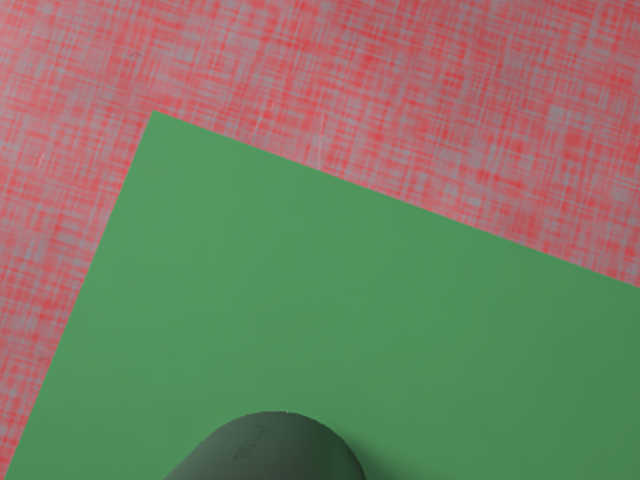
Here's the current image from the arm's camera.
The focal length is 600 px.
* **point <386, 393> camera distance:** 232 mm
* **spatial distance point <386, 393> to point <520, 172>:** 105 mm
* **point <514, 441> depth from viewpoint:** 229 mm
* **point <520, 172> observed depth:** 244 mm
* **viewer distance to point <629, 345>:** 233 mm
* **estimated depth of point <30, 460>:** 231 mm
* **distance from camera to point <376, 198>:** 242 mm
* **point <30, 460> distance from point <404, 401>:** 143 mm
